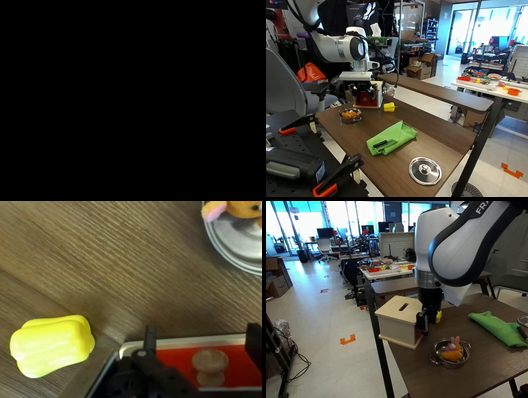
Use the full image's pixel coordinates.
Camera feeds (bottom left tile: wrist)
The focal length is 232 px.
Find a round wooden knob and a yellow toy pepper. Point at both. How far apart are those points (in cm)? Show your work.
Round wooden knob: pixel (210, 361), depth ≈ 17.5 cm
Yellow toy pepper: pixel (52, 345), depth ≈ 18.6 cm
Gap in the image plane ≈ 12.5 cm
Depth gap = 18.6 - 17.5 = 1.1 cm
Total distance = sqrt(gap in the image plane^2 + depth gap^2) = sqrt(12.5^2 + 1.1^2) = 12.5 cm
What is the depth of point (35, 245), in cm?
20.1
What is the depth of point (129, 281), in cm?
20.5
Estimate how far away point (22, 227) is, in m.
0.197
